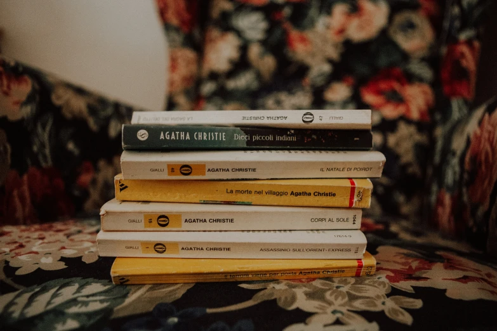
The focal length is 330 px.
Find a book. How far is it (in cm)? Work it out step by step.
Position in the image: (233, 245)
Edges: (96, 243), (365, 245)
Apparent span = sqrt((365 - 96)^2 + (245 - 243)^2) = 269 px
Physical span ≈ 19.4 cm
Distance from the camera = focal length * physical span / apparent span = 330 * 19.4 / 269 = 23.8 cm
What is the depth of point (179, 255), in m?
0.240
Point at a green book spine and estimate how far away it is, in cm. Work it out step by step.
Position in the image: (240, 137)
Edges: (122, 137), (372, 139)
Apparent span = sqrt((372 - 122)^2 + (139 - 137)^2) = 250 px
Physical span ≈ 18.0 cm
Distance from the camera = focal length * physical span / apparent span = 330 * 18.0 / 250 = 23.8 cm
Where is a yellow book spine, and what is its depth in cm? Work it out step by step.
Position in the image: (252, 276)
Edges: (113, 281), (374, 270)
Apparent span = sqrt((374 - 113)^2 + (281 - 270)^2) = 261 px
Physical span ≈ 18.5 cm
Distance from the camera = focal length * physical span / apparent span = 330 * 18.5 / 261 = 23.4 cm
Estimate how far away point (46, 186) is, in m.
0.309
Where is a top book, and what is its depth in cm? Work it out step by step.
Position in the image: (261, 119)
Edges: (131, 119), (369, 119)
Apparent span = 369 - 131 = 238 px
Physical span ≈ 17.3 cm
Distance from the camera = focal length * physical span / apparent span = 330 * 17.3 / 238 = 24.0 cm
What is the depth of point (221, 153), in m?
0.238
